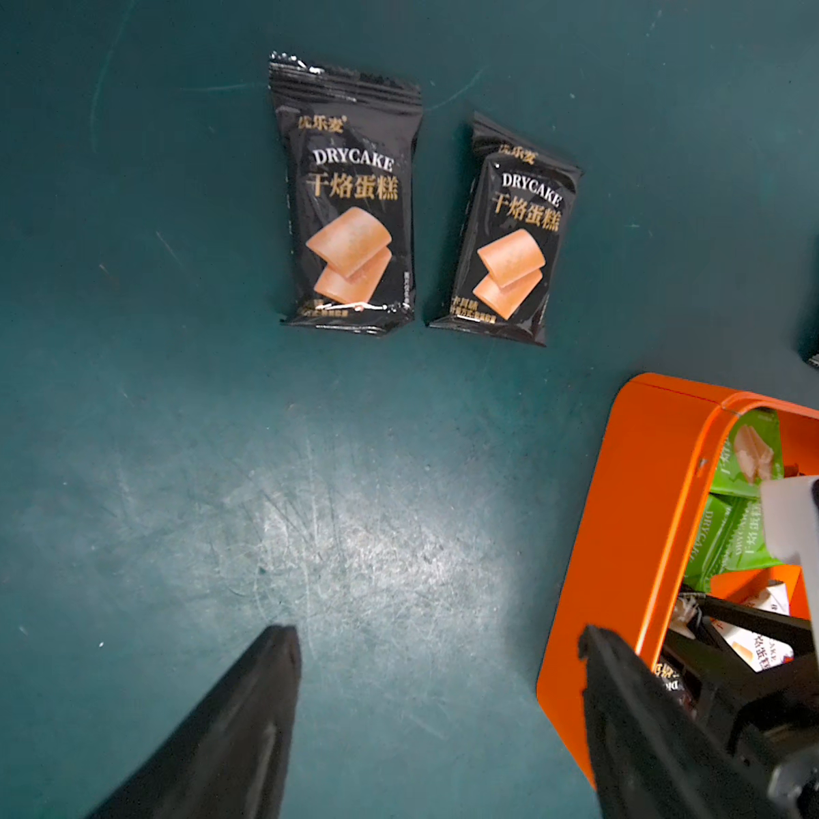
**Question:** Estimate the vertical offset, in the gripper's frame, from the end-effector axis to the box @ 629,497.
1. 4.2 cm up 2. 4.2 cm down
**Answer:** 2

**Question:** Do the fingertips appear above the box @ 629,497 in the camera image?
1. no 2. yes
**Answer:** 1

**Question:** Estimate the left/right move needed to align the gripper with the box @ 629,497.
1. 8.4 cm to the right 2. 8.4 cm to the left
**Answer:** 1

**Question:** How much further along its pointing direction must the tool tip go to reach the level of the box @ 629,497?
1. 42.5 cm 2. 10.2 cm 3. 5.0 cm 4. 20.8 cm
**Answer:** 2

